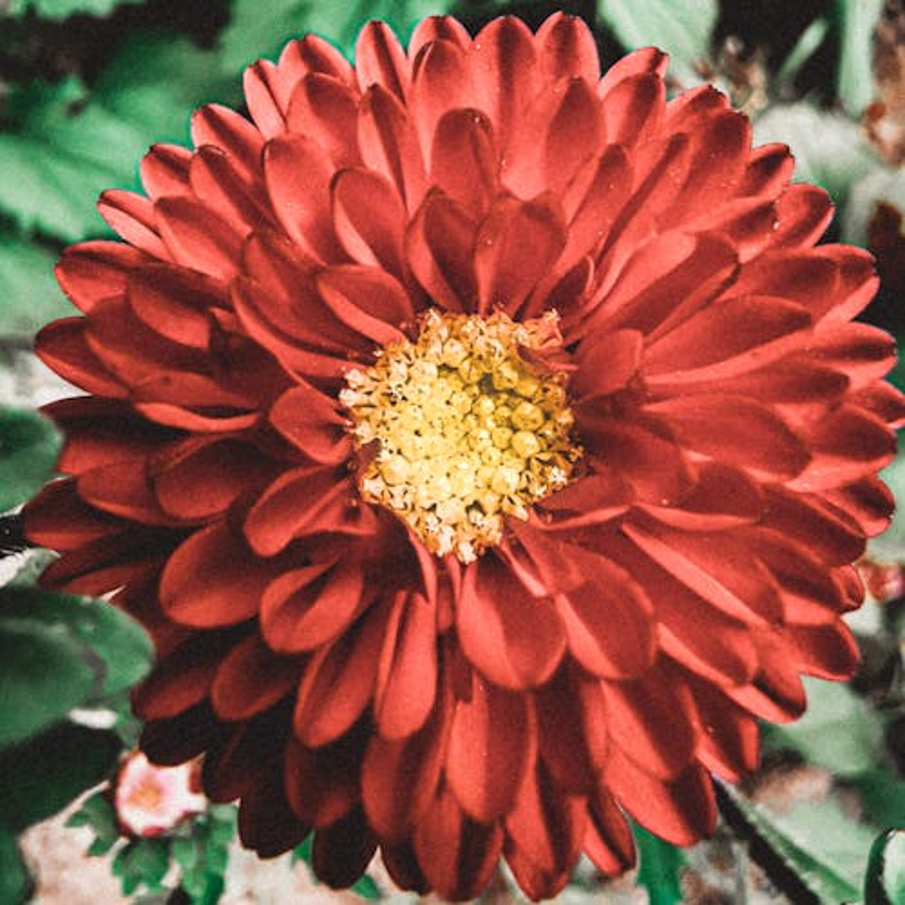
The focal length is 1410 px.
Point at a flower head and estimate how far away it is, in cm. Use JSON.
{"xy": [154, 795], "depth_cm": 14.4}
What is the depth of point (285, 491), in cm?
10.3
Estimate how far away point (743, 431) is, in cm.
10.4
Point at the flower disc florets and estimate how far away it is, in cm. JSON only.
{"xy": [462, 428], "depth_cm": 12.1}
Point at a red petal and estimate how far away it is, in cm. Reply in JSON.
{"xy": [735, 433], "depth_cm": 10.5}
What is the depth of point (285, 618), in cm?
10.1
